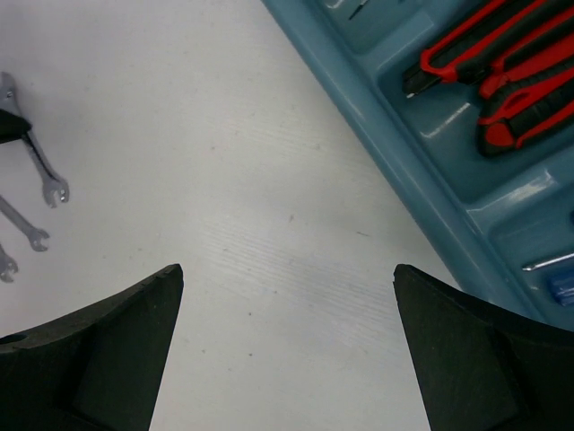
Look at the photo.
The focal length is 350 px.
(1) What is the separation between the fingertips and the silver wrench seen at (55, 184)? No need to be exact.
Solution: Distance is 37 cm.
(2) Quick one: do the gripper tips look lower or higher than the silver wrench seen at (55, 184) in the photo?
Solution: In the photo, the gripper tips appear lower than the silver wrench seen at (55, 184).
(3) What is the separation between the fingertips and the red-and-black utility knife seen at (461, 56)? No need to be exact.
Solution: Distance is 17 cm.
